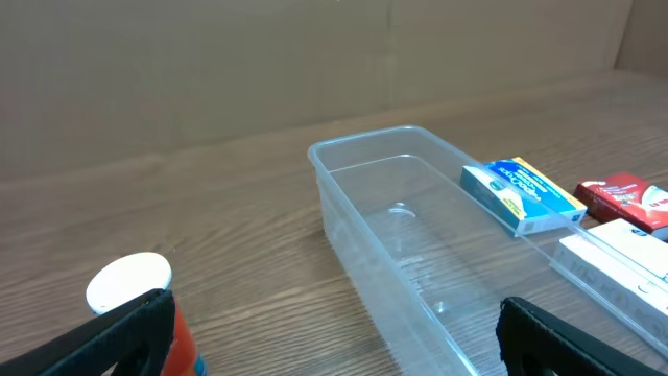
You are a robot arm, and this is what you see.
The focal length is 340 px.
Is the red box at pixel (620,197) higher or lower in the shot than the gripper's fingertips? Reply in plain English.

The red box at pixel (620,197) is higher in the shot.

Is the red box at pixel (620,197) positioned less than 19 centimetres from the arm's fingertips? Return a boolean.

false

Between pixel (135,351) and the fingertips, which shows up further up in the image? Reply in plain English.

The fingertips are further up in the image.

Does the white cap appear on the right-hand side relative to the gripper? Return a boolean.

false

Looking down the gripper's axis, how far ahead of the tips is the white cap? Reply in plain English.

Around 5.1 centimetres forward.

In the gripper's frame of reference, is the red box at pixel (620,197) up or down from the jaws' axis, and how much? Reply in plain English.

It's 9.6 centimetres down.

